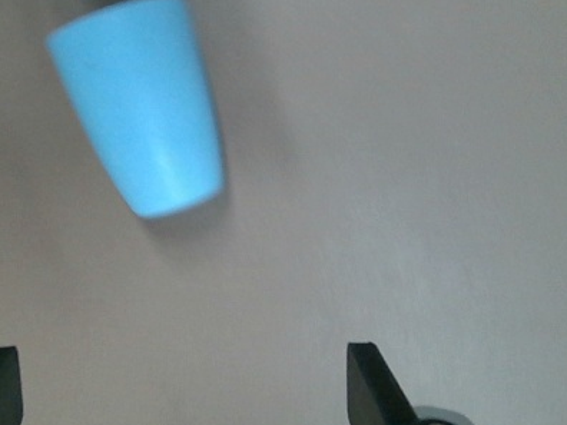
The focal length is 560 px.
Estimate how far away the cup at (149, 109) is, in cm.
29.6
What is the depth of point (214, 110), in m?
0.333
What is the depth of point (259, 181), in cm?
33.5
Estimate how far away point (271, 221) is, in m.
0.336
